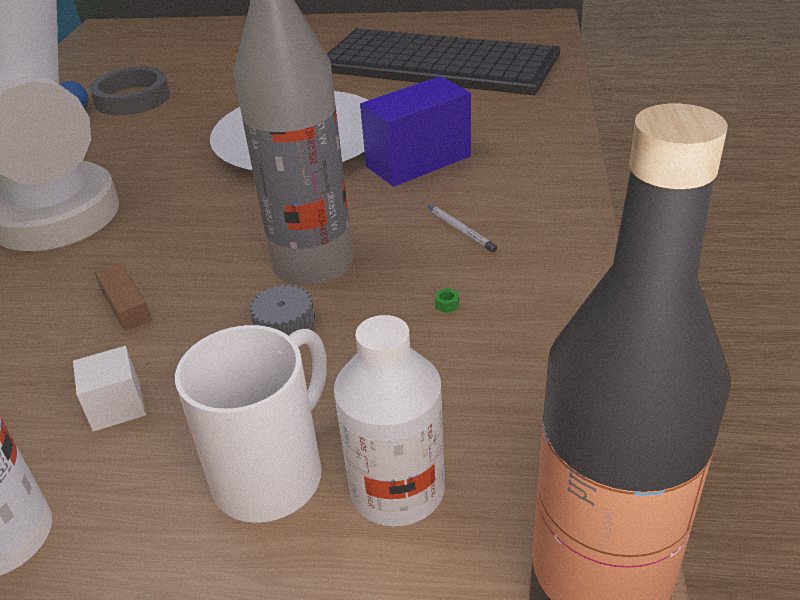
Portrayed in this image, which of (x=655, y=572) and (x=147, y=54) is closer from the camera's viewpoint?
(x=655, y=572)

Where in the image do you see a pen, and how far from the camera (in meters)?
(464, 229), 0.752 meters

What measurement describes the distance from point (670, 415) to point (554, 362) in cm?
5.3

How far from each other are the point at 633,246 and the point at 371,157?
58.2cm

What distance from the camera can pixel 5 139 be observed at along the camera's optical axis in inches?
27.70

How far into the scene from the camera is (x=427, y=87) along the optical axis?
842 millimetres

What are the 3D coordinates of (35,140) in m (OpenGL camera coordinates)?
(-0.329, 0.144, -0.721)

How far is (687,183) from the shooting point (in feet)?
0.884

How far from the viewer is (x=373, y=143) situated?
83.2 cm

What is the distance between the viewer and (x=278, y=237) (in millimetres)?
685

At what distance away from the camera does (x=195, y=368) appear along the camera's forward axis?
502 mm

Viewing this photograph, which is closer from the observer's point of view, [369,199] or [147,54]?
[369,199]

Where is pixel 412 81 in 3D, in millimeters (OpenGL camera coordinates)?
(16, 283, -1034)

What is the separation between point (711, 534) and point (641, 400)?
105.0 cm

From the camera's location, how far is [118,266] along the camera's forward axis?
28.01 inches

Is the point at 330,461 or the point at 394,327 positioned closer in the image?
the point at 394,327

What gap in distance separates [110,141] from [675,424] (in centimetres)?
82.0

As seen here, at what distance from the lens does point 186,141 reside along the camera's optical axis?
0.942 m
